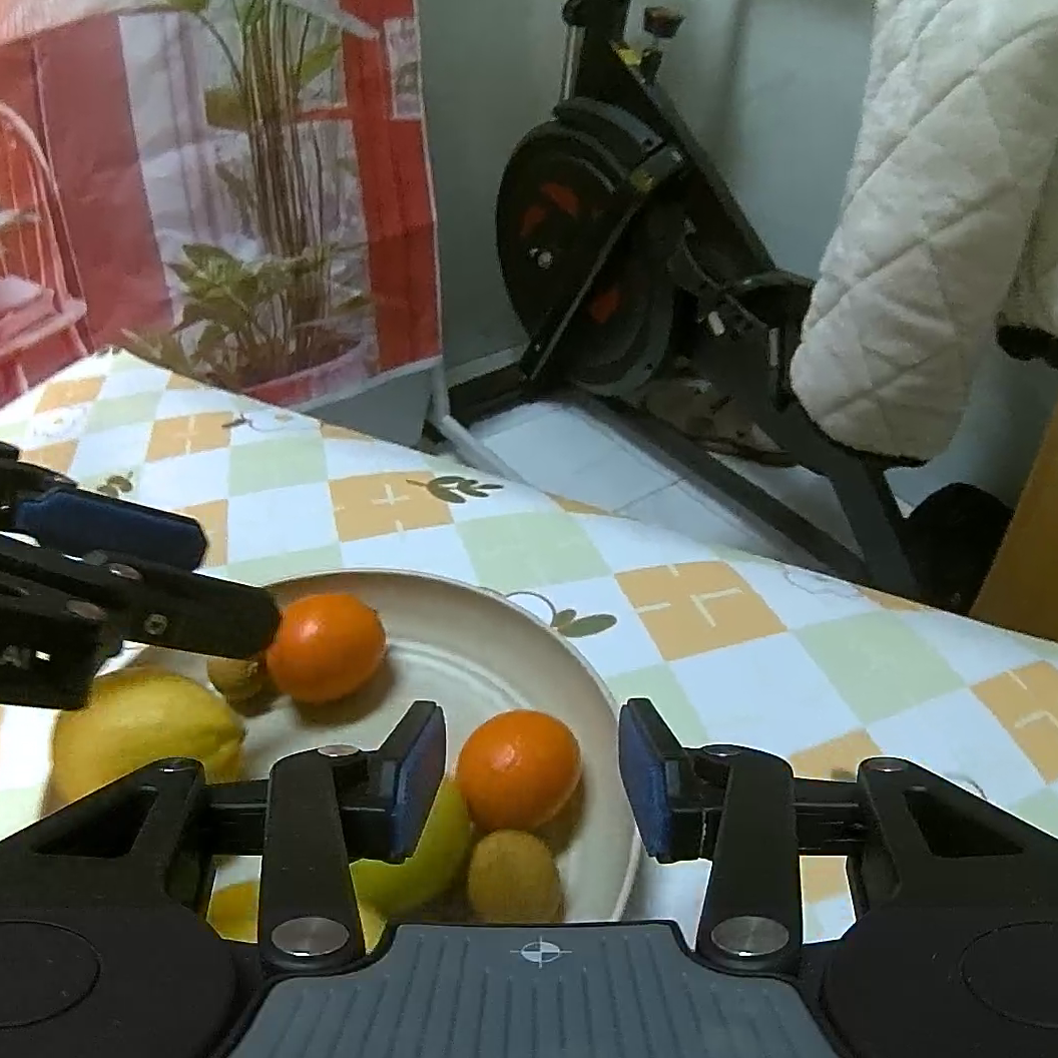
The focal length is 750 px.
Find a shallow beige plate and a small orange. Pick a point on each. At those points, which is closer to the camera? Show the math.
Shallow beige plate: pixel (463, 648), depth ≈ 27.0 cm
Small orange: pixel (518, 770), depth ≈ 20.6 cm
Compare the depths: 20.6 < 27.0
Closer: small orange
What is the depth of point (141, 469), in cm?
39.8
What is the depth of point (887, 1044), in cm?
4.0
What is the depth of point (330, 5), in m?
0.74
